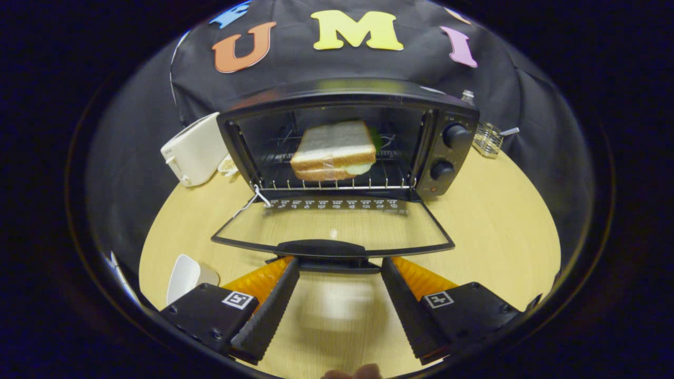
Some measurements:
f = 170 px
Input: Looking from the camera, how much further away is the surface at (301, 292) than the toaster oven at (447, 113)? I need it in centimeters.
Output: 3.7 cm
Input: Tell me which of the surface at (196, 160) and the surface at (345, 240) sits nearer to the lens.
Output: The surface at (345, 240)
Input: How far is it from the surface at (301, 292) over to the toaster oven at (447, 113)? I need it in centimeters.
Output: 29.7 cm
